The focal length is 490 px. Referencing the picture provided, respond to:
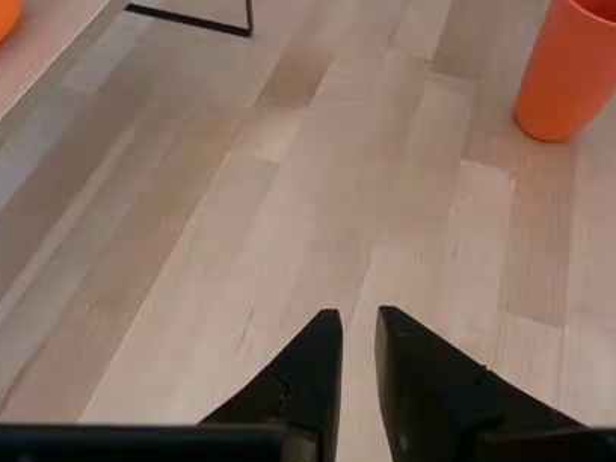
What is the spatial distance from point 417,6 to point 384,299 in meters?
0.35

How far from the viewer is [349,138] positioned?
0.42 meters

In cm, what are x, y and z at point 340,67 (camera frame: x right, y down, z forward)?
(3.1, -15.6, 47.2)

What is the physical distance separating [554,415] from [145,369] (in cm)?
29.1

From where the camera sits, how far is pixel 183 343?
0.32 m

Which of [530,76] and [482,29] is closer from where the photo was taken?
[530,76]

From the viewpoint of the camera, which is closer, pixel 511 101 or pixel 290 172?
pixel 290 172

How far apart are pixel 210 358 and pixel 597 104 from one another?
349 mm

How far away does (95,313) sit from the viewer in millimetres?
329

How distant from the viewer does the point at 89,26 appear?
0.869 feet

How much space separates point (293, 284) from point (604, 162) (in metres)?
0.29

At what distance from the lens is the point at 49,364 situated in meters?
0.31

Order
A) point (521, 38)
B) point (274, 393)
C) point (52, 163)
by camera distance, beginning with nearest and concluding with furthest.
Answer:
point (274, 393) → point (52, 163) → point (521, 38)

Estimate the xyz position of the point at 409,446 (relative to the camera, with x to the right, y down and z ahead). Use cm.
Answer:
(1.6, 3.4, 7.6)

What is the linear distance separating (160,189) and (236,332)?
13.7cm

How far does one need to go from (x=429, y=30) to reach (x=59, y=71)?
0.38m

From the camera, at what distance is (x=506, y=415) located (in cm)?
6.0

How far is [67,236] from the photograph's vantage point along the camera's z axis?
361mm

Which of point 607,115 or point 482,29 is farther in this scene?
point 482,29

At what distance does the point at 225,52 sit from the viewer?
0.48m

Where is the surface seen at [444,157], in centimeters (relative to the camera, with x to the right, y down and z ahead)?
(11.5, -6.1, 41.5)

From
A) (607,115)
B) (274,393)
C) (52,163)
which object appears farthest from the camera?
(607,115)

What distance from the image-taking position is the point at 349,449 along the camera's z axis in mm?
288
